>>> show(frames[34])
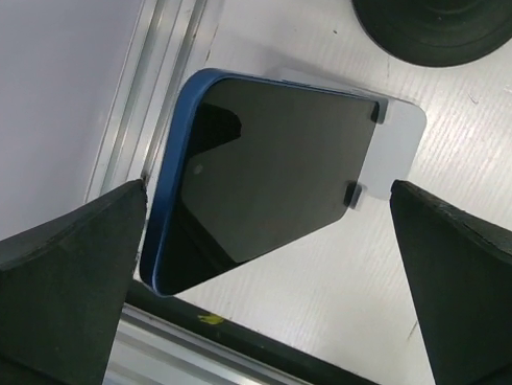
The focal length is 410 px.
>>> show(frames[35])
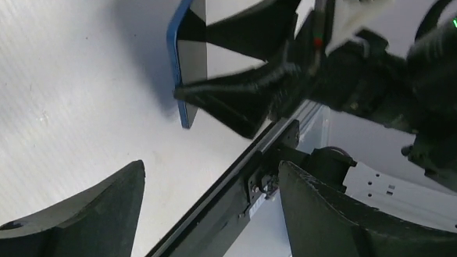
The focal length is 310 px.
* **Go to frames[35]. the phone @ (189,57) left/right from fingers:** 0.020 metres left
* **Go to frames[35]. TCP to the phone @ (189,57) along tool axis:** 0.133 metres
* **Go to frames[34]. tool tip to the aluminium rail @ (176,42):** 0.187 metres
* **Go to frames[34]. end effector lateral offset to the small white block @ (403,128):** 0.087 metres right
